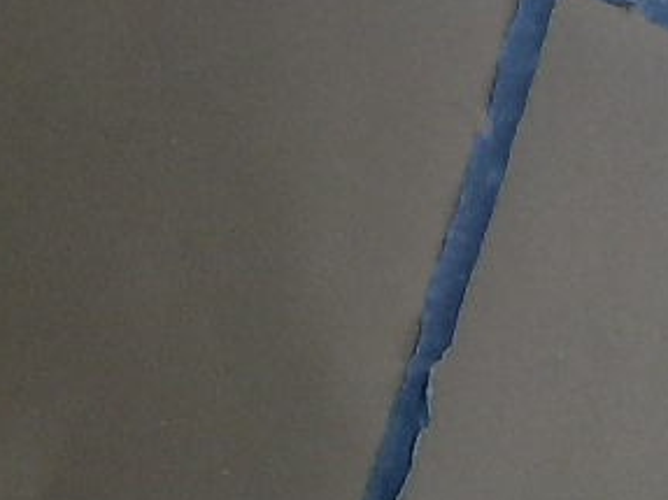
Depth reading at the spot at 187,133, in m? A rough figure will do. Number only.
0.24
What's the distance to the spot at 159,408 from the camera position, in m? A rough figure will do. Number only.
0.24
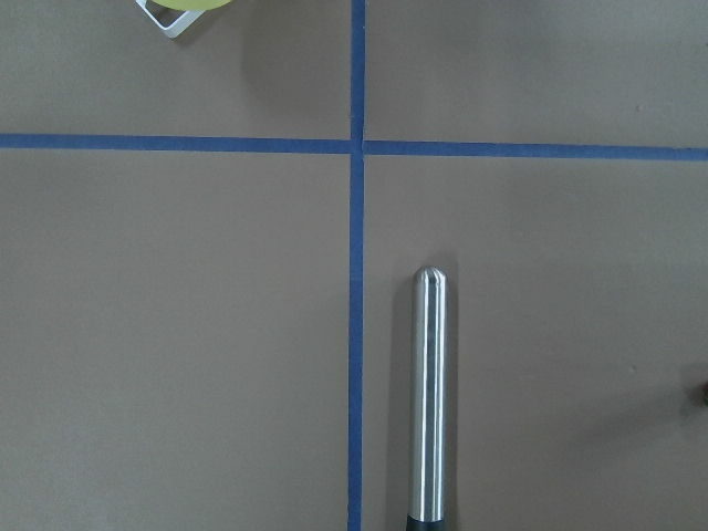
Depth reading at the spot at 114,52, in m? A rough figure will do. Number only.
0.35
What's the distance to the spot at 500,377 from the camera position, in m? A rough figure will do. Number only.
0.37
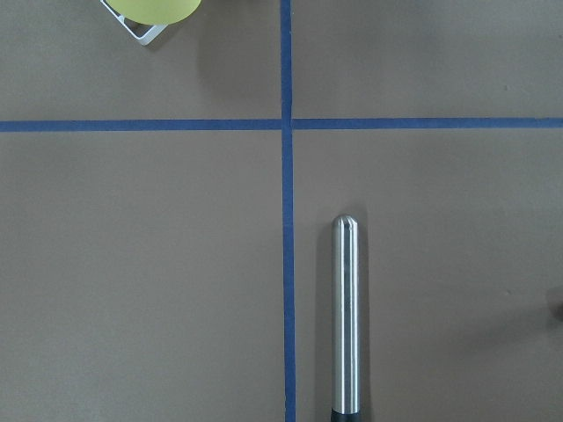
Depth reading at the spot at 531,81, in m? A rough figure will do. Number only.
0.38
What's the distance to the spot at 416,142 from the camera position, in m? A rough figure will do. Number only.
0.38
